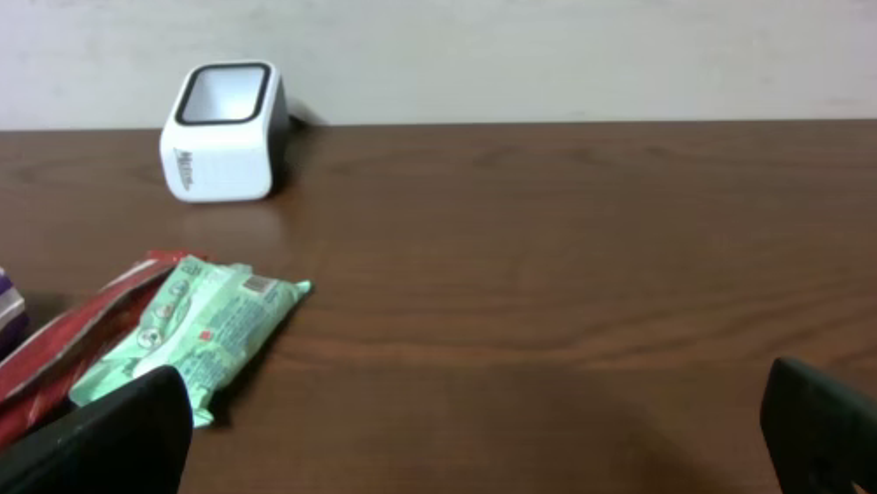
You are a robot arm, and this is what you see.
With respect to the fingers, the red packet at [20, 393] is located on the left.
The forward offset of the red packet from the gripper's fingertips along the tool axis is 13.7 cm.
